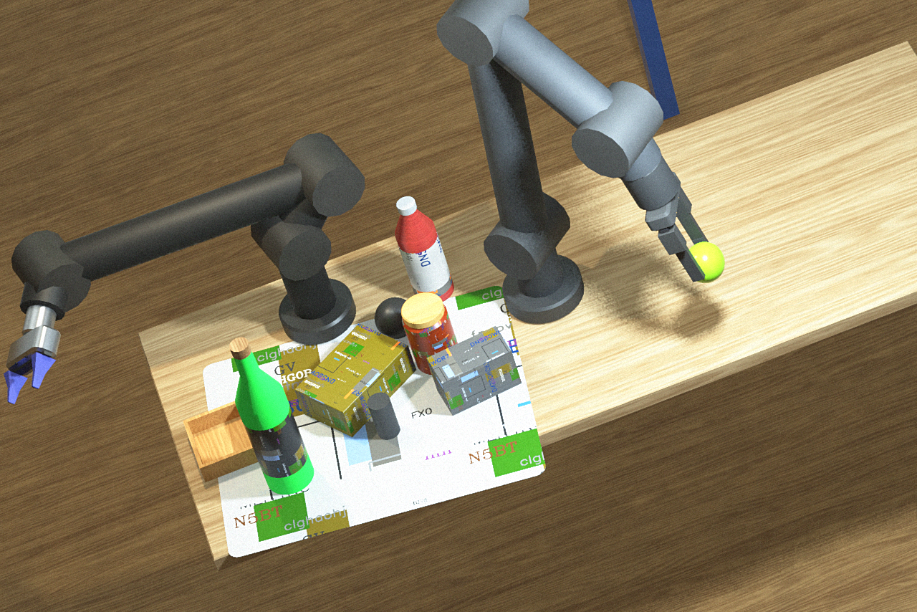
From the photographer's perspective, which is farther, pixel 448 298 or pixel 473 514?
pixel 473 514

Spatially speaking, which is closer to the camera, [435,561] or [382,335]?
[382,335]

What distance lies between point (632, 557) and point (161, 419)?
1022 millimetres

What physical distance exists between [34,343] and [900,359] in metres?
1.683

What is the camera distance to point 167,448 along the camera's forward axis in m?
6.650

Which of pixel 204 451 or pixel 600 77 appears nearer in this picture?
pixel 204 451

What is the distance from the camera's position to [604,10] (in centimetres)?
723.5

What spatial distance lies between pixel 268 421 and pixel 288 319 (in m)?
0.369

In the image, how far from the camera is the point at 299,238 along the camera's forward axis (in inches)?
219.69

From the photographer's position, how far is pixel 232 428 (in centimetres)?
563.6

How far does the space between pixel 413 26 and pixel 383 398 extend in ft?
6.429

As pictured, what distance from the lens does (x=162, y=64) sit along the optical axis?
7436mm

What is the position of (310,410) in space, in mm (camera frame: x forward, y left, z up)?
(5599, 232, -164)

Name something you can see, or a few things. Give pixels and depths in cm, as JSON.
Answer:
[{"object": "tray", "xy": [220, 441], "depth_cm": 562.2}, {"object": "bottle", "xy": [270, 424], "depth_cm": 540.3}]

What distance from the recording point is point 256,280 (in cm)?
691.3

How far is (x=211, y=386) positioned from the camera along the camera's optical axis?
5.717 meters

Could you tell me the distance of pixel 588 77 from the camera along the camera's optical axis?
521.8 centimetres

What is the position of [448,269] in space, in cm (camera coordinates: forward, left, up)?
(571.7, 1.7, 5.8)
